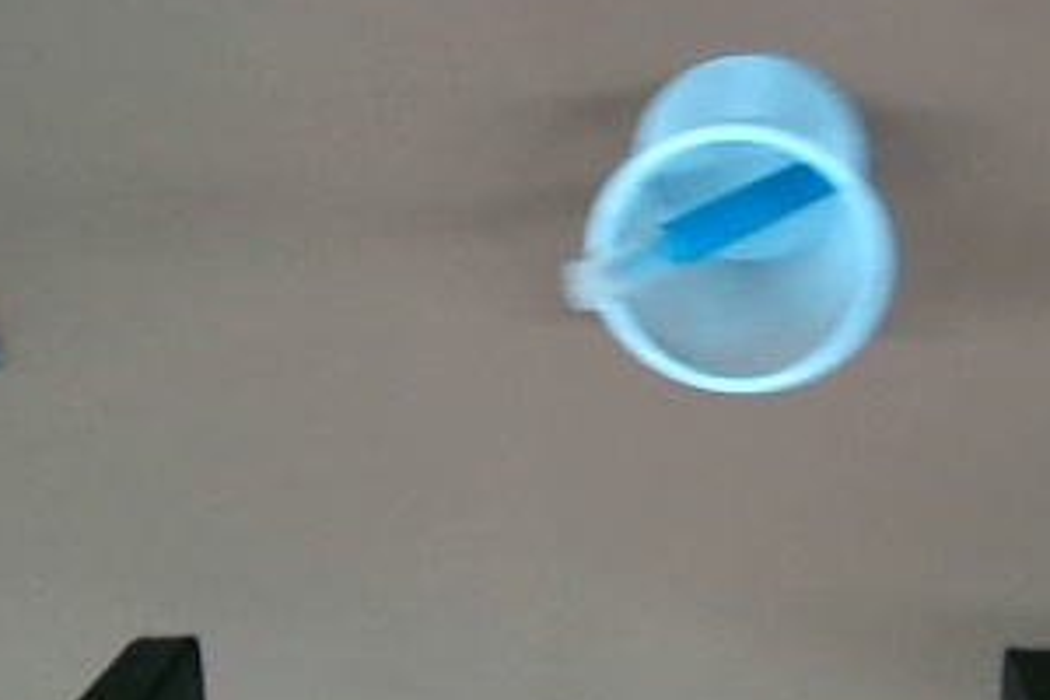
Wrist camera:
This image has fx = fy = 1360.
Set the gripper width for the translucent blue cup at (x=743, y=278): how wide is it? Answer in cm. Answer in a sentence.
In reality, the translucent blue cup at (x=743, y=278) is 9.3 centimeters wide.
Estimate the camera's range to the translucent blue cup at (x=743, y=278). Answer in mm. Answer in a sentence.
From the viewpoint of this photo, the translucent blue cup at (x=743, y=278) is 506 millimeters away.
